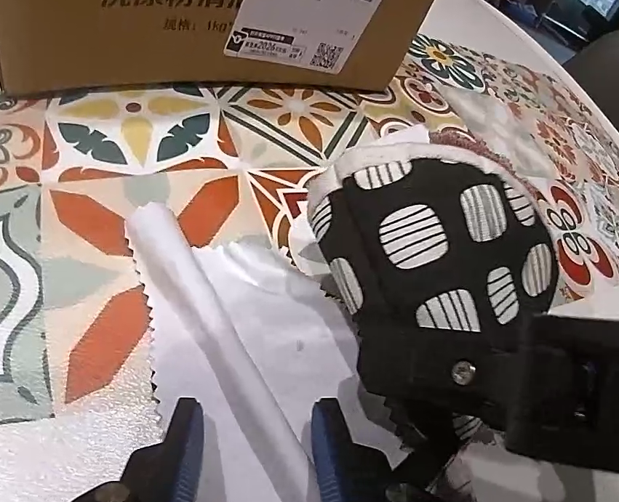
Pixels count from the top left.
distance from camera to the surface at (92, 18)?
16.8 centimetres
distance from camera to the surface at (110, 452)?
11.6 centimetres
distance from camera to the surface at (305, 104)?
25.1 centimetres
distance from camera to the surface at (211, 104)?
22.5 centimetres
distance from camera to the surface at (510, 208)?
12.9 centimetres
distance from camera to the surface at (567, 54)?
250.0 centimetres
